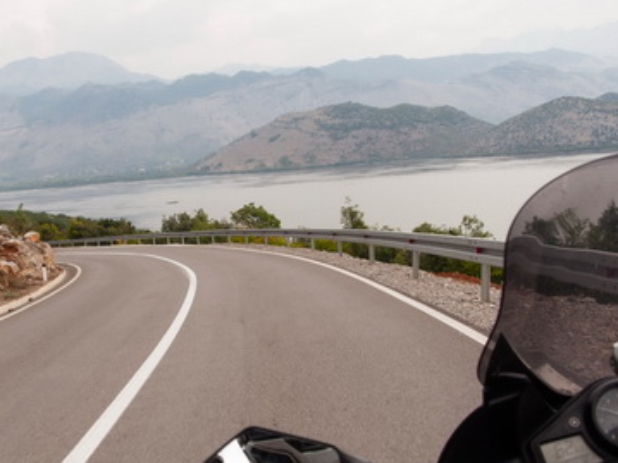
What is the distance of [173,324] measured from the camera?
10.8 metres

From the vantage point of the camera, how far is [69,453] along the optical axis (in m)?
4.95

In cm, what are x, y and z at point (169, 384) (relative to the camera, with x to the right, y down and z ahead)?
(-142, 157, 688)

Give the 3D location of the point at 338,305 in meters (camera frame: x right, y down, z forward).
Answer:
(0.47, 1.24, 11.53)

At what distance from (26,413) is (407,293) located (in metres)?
7.82

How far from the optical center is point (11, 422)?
5.88m

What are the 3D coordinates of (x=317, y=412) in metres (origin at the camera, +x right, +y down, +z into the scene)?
(0.07, 1.49, 5.66)

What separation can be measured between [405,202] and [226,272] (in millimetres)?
37498

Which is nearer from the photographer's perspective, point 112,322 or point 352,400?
point 352,400

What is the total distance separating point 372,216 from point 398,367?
1777 inches

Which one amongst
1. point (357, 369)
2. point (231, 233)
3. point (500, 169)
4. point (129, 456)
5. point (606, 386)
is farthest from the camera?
point (500, 169)

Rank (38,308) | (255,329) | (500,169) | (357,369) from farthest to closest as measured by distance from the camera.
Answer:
1. (500,169)
2. (38,308)
3. (255,329)
4. (357,369)

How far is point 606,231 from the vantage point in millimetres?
2206

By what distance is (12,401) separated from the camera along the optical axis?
260 inches

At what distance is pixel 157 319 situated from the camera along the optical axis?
11.6 meters

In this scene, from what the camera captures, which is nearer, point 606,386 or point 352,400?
point 606,386

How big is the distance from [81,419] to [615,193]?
16.4ft

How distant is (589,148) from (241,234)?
28208 millimetres

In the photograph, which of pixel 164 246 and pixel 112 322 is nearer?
pixel 112 322

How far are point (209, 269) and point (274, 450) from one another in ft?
62.9

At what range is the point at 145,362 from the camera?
26.5ft

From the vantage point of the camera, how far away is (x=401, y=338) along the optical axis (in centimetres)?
851

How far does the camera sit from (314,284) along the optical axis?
577 inches
